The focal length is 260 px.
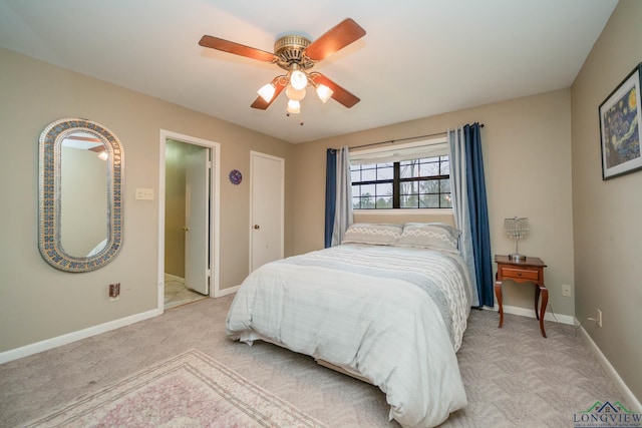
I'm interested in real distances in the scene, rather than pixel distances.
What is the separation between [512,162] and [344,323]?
2689 millimetres

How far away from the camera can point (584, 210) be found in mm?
2268

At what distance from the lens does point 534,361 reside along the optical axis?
1931 millimetres

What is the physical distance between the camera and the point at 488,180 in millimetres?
3014

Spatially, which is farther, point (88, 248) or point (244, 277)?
point (244, 277)

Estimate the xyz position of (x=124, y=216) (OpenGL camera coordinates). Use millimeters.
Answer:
(-1994, -20, -2609)

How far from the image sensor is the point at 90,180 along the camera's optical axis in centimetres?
239

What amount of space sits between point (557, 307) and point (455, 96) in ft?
8.07

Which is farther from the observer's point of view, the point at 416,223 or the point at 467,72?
the point at 416,223

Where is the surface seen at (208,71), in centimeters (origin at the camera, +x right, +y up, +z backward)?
(-102, 129, -232)

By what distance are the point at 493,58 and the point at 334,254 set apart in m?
2.20

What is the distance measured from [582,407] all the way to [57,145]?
4.19 metres

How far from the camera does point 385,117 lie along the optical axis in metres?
3.43

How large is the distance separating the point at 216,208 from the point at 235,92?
1.50 metres

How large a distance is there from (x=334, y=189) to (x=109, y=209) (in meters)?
2.79

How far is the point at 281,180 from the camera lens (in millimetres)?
4441

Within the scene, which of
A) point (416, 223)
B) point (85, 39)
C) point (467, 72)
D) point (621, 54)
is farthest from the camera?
point (416, 223)

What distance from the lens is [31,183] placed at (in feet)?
6.88

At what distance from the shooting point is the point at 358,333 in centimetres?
155

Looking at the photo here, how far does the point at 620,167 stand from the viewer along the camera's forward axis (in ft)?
5.20

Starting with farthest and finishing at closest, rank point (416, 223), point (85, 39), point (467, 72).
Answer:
1. point (416, 223)
2. point (467, 72)
3. point (85, 39)

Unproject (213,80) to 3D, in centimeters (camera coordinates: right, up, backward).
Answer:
(-104, 129, -248)

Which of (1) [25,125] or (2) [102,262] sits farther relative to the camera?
(2) [102,262]
